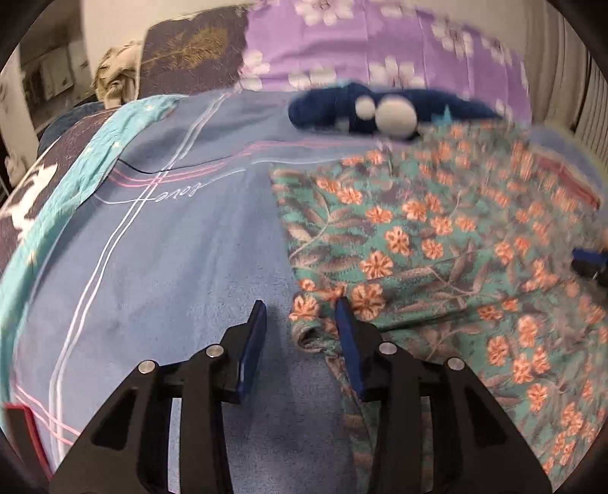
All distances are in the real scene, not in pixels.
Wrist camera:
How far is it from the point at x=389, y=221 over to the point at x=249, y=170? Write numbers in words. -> fifteen centimetres
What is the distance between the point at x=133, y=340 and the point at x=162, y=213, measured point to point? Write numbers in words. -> fifteen centimetres
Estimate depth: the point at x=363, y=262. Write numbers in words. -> thirteen centimetres
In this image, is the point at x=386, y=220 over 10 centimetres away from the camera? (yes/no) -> yes
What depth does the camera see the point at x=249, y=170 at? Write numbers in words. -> twenty-two centimetres
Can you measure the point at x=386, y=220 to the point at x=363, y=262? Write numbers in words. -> four centimetres
